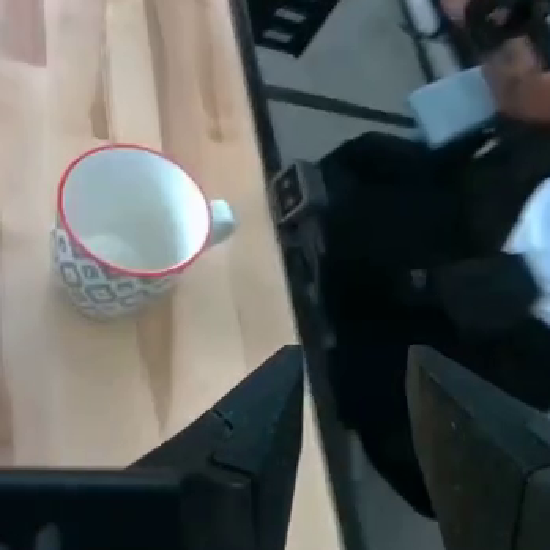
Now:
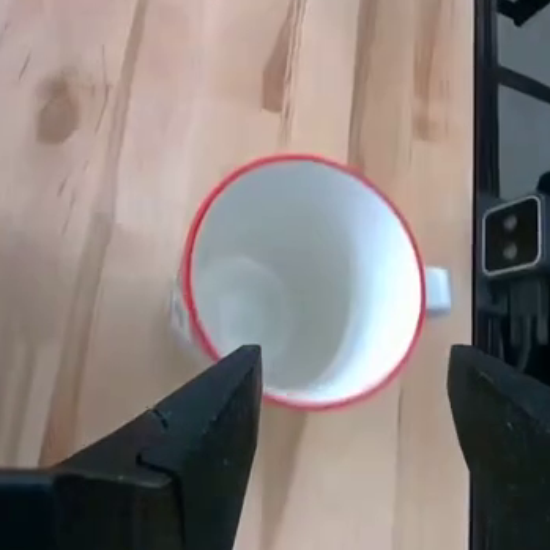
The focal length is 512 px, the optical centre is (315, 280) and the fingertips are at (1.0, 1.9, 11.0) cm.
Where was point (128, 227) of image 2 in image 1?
[14, 230]
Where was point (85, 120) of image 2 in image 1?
out of view
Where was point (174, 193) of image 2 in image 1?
[43, 203]
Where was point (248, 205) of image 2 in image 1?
[94, 181]
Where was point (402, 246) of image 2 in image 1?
[193, 190]
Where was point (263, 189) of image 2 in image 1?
[101, 170]
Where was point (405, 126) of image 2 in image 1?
[203, 137]
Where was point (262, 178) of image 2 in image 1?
[94, 164]
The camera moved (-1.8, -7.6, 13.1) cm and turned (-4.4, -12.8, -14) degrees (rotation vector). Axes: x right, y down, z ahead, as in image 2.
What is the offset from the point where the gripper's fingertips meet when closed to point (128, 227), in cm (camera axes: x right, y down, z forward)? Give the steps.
Match in image 1: (14, 230)
Lens distortion: small
Corrected for the turn = (14, 230) rotated by (4.4, 12.8, 14) degrees = (171, 144)
Shift in y = 144 − 227 = -83 px
Pixels from centre = 144 − 280 = -136 px
Depth = (focal length × move down − pixels from centre × move ahead) / shift = (512 × (-7.6) − (-136) × 13.1) / (-83) = (-3891.2 − (-1781.6)) / (-83) = -2109.6 / (-83) = 25.4 cm
Right of the camera = (x − centre x) × depth / focal length = (128 − 315) × 25.4 / 512 = -9.3 cm
Down from the camera = (y − centre y) × depth / focal length = (227 − 280) × 25.4 / 512 = -2.6 cm
Offset = (right, down, depth) − fingertips = (-9.3, -2.6, 25.4) − (1.0, 1.9, 11.0) = (-10.3, -4.5, 14.4) cm
Would closing now pinch that exact spot? no
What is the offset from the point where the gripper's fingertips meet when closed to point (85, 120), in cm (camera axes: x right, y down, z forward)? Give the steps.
Match in image 1: out of view, so can't triangulate
Depth ≈ 25.0 cm
Right of the camera = (x − centre x) × depth / focal length = (85 − 315) × 25.0 / 512 = -11.2 cm
Down from the camera = (y − centre y) × depth / focal length = (120 − 280) × 25.0 / 512 = -7.8 cm
Offset = (right, down, depth) − fingertips = (-11.2, -7.8, 25.0) − (1.0, 1.9, 11.0) = (-12.2, -9.7, 14.0) cm
Would closing now pinch that exact spot? no
